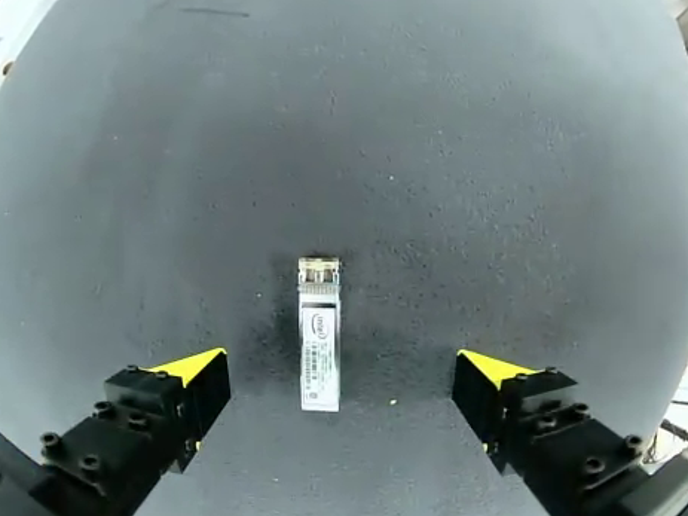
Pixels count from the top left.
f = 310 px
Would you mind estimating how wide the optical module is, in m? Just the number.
0.014
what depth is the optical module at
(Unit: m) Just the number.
0.103
